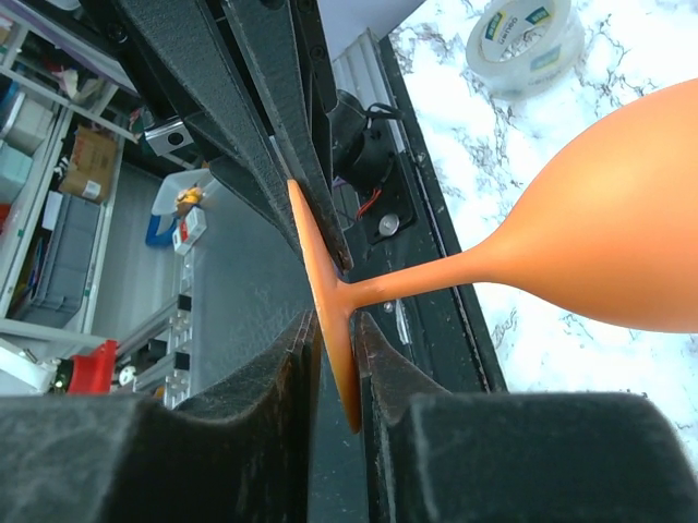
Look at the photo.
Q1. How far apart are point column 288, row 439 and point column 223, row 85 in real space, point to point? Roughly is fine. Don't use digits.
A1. Four inches.

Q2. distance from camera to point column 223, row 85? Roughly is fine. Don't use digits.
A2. Five inches.

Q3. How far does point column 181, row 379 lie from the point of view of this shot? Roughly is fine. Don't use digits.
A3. Twenty-nine inches.

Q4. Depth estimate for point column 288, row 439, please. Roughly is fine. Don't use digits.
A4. Three inches.

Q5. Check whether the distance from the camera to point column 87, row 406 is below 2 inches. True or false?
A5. True.

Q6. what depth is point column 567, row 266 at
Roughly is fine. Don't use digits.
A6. Five inches.

